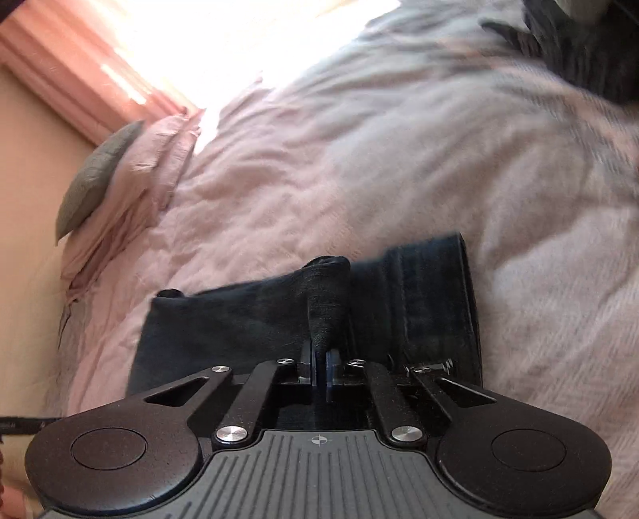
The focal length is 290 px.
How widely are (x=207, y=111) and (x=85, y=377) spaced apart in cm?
105.3

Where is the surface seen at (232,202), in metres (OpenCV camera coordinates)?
(-0.145, -0.130, 0.499)

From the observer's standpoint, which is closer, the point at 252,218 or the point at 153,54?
the point at 252,218

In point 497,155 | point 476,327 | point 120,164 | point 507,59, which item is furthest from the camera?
point 120,164

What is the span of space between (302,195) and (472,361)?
302 mm

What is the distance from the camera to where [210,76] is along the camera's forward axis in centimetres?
136.1

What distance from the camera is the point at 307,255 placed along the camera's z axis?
30.5 centimetres

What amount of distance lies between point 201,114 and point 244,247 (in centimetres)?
92.4

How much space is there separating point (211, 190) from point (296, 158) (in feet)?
0.728

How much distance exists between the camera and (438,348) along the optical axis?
0.151 meters

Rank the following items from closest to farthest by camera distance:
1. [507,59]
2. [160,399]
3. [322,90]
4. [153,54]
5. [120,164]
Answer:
[160,399] < [507,59] < [322,90] < [120,164] < [153,54]

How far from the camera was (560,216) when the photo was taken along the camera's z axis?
162 millimetres

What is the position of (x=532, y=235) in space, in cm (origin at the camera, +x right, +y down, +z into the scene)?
(15.5, -3.0, 17.2)

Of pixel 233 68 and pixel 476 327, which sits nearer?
pixel 476 327

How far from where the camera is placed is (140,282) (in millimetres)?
604

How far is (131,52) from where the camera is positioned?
3.577 ft

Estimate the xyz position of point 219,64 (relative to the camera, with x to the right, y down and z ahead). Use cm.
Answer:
(-55.7, -123.7, 135.5)

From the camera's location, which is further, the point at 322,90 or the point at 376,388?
the point at 322,90

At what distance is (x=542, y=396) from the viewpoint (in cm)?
12.0

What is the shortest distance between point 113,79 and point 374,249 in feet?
6.453

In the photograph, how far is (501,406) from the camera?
0.203ft

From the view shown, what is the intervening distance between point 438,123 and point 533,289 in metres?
0.211

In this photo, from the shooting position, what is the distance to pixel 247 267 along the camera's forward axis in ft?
1.226
